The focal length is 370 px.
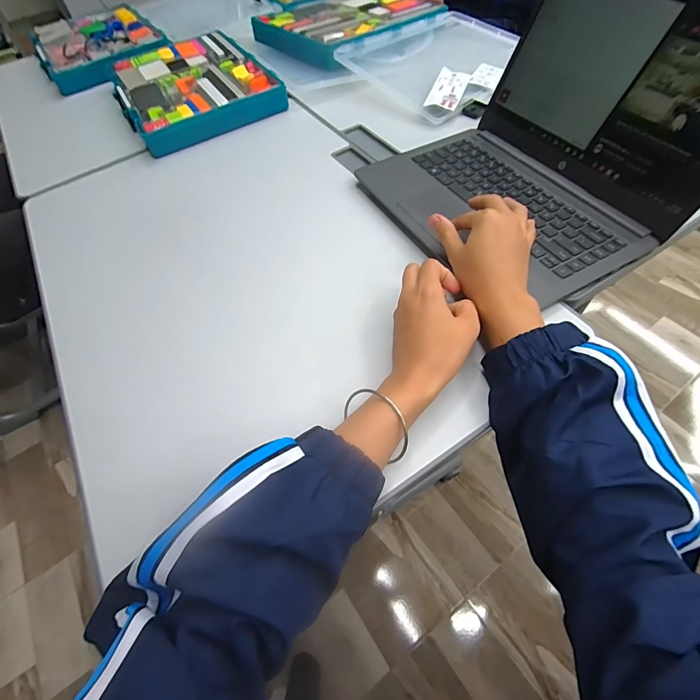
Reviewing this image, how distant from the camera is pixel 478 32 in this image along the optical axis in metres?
0.757

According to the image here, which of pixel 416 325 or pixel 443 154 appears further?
pixel 443 154

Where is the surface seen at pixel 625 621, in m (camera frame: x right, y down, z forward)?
(0.164, 0.162, 0.218)

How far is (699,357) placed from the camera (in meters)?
1.032

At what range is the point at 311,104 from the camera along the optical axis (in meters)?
0.655

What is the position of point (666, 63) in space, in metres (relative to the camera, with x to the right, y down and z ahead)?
(0.332, -0.300, 0.384)

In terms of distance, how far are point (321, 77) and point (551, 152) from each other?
43.8cm

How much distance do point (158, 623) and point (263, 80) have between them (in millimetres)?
782

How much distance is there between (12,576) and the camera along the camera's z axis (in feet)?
3.174

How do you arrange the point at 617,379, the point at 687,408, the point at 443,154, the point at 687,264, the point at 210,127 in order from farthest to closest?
the point at 687,264 → the point at 687,408 → the point at 210,127 → the point at 443,154 → the point at 617,379

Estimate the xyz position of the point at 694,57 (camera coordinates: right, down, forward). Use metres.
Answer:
(0.345, -0.294, 0.367)

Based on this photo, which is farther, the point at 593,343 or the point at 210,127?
the point at 210,127

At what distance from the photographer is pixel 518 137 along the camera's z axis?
1.710 ft

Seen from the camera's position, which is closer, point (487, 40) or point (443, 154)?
point (443, 154)

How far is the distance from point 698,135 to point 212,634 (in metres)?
0.601

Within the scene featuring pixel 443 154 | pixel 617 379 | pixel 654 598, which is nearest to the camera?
pixel 654 598

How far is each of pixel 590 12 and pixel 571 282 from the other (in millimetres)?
330

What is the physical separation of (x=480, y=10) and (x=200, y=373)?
46.55 inches

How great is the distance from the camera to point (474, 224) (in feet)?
1.177

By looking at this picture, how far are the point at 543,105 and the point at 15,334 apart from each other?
1.485 metres

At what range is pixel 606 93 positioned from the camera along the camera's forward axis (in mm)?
434

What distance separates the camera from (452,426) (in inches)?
13.11

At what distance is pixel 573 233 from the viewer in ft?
1.403
